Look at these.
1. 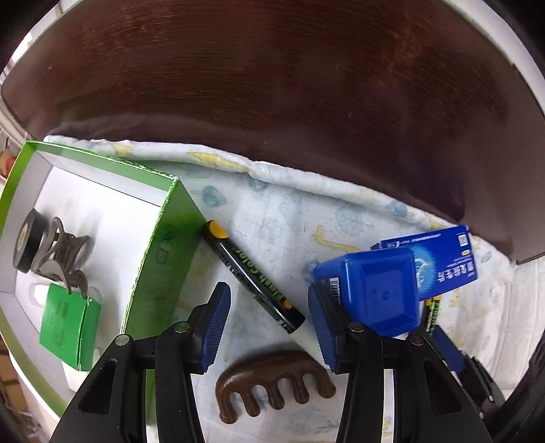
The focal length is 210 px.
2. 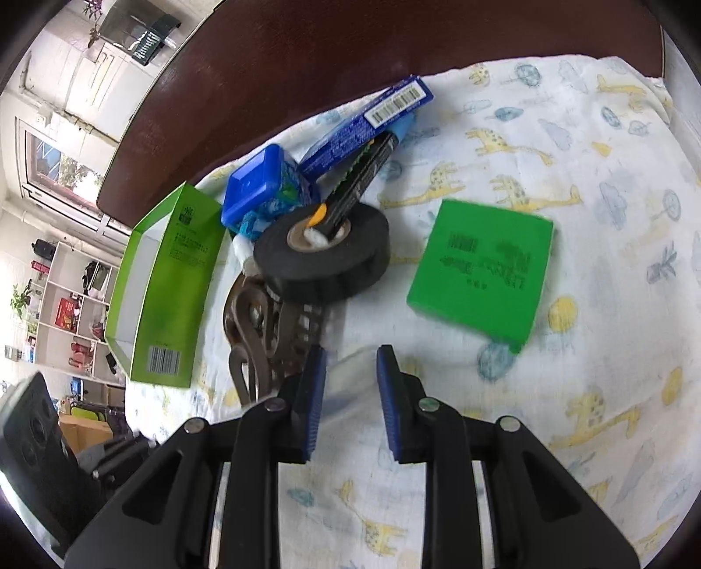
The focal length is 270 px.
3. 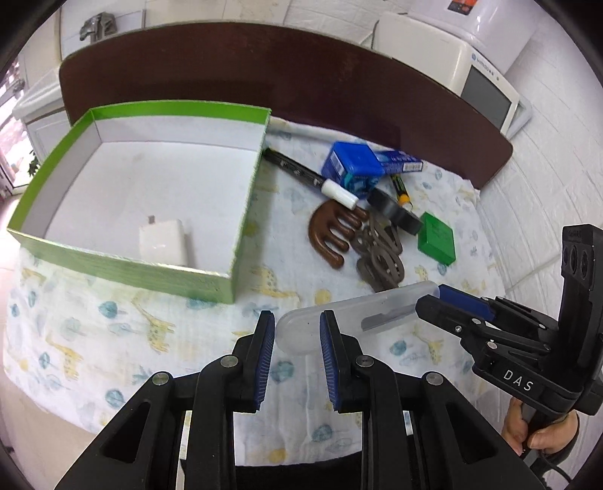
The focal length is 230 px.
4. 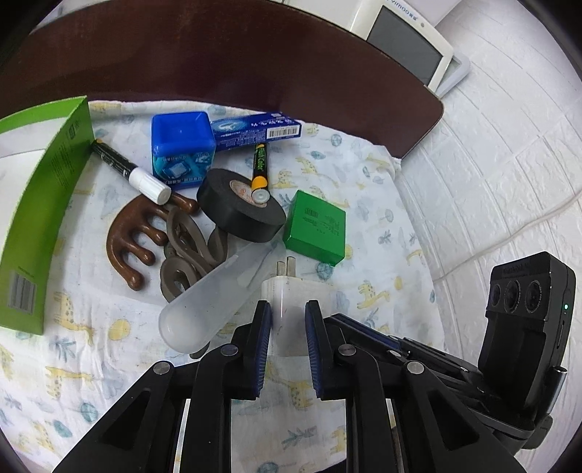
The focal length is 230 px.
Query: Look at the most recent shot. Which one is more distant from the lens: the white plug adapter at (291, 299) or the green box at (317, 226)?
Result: the green box
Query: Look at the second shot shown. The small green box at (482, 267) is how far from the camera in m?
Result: about 0.108 m
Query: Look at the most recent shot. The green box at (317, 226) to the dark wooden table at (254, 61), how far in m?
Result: about 0.196 m
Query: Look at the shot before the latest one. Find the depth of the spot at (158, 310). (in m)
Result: about 0.170 m
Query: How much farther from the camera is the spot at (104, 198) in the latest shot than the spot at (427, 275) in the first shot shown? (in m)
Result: 0.030 m
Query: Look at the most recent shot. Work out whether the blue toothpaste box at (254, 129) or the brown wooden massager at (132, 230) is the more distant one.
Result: the blue toothpaste box
